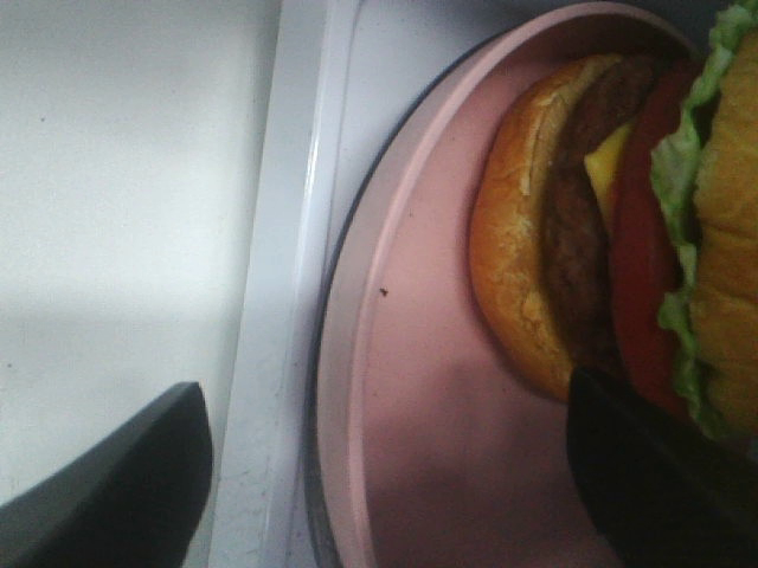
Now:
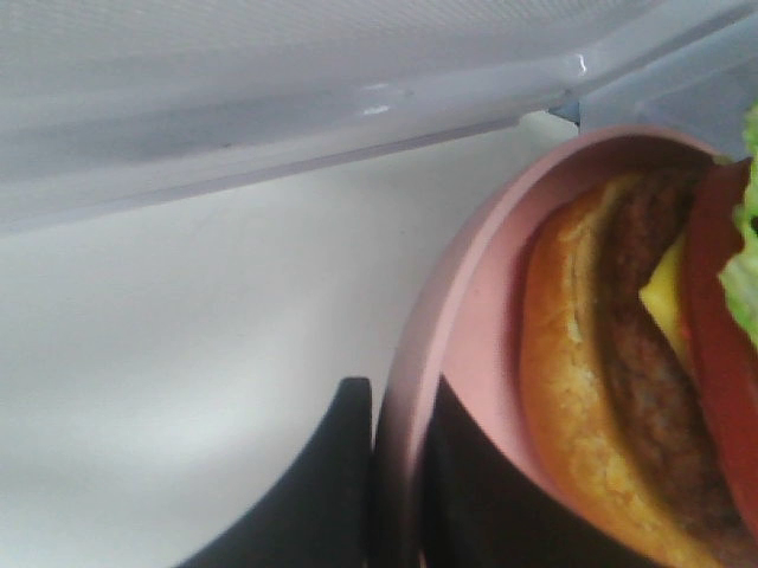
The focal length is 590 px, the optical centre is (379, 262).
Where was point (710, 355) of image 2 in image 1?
moved
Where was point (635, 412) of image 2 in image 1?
moved
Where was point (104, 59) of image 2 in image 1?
out of view
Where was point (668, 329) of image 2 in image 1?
moved
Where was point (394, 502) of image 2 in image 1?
moved
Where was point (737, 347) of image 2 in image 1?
moved
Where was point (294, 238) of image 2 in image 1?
out of view
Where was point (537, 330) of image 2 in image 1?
moved
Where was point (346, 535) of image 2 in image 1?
on the gripper
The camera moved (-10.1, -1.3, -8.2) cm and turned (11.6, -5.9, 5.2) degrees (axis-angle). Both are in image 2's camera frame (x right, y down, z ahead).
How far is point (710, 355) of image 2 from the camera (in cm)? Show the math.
Same point in image 1: it moved, so can't triangulate
Depth by eye ≈ 10.6 cm
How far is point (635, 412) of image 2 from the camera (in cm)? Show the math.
Same point in image 1: it moved, so can't triangulate
Depth by eye ≈ 11.6 cm
